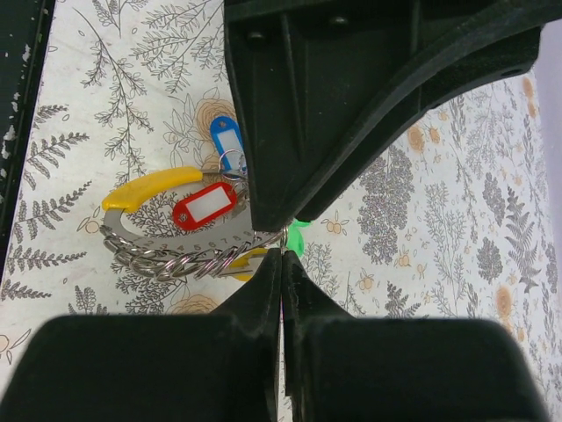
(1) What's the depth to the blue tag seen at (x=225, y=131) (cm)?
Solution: about 25.7 cm
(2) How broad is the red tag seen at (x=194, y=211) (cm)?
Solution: about 2.1 cm
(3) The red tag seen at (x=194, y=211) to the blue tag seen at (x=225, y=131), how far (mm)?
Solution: about 66 mm
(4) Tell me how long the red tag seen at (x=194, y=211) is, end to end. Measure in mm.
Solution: about 48 mm
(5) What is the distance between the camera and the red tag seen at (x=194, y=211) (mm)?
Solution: about 235 mm
